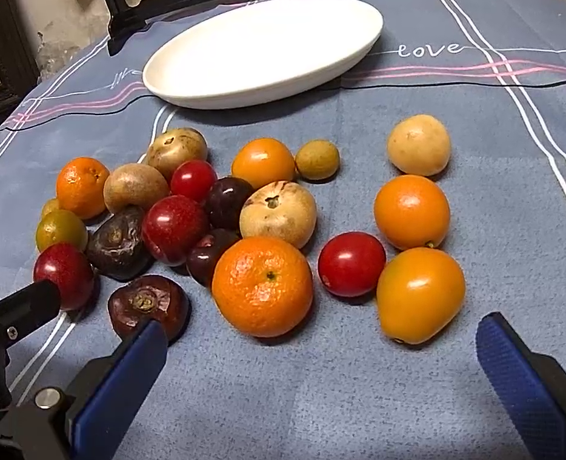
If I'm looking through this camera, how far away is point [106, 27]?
48.9 in
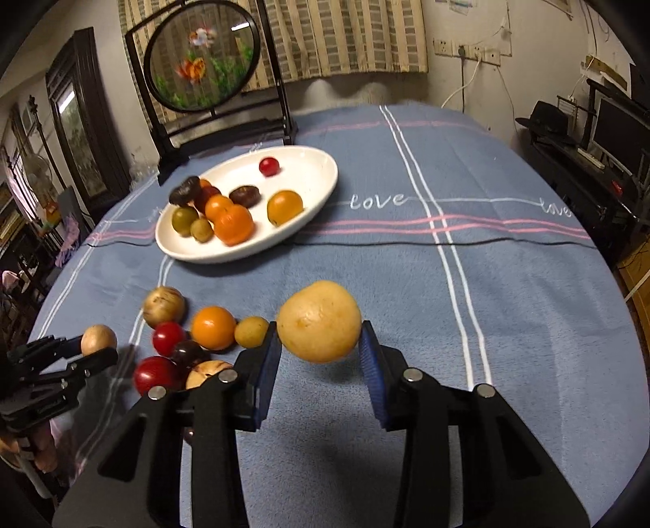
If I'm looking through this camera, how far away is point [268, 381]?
3.4 in
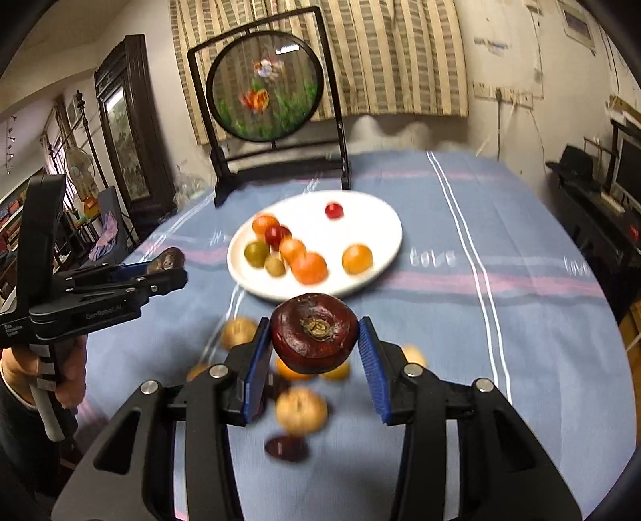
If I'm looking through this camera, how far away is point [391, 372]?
2.9 in
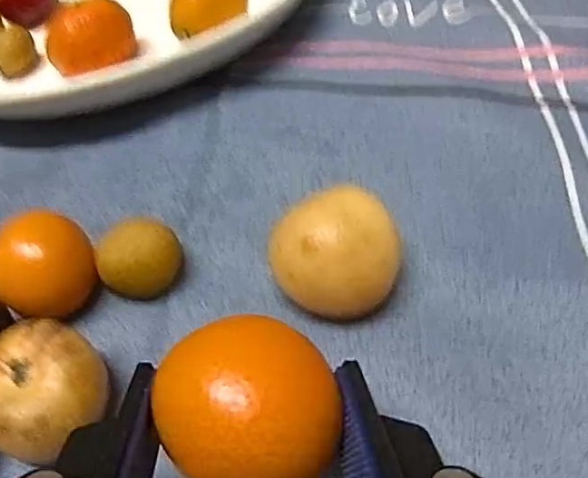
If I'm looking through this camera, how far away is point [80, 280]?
6.5 in
